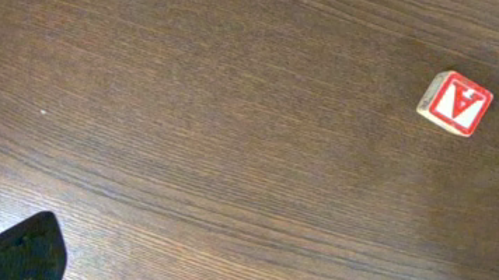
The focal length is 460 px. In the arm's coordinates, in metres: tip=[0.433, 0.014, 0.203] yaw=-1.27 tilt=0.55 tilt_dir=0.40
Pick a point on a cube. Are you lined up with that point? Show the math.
Cube: pixel (456, 105)
Going straight down, the gripper lands at: (304, 152)
Offset right in the image: about 0.090 m
Offset up in the image: about 0.032 m
Image right, in the arm's axes = (cos(yaw), sin(yaw)) = (cos(-1.27), sin(-1.27)) = (0.296, -0.955)
Image up, in the arm's axes = (-sin(yaw), cos(yaw)) = (0.955, 0.296)
Move = offset right * image right + offset up * image up = 0.090 * (0.296, -0.955) + 0.032 * (0.955, 0.296) = (0.057, -0.076) m
Goal = tip + move = (0.433, 0.014) + (0.057, -0.076) = (0.490, -0.062) m
Distance to move = sqrt(0.057^2 + (-0.076)^2) = 0.095 m
Lined up (within 0.02 m)? 0.095 >= 0.02, so no
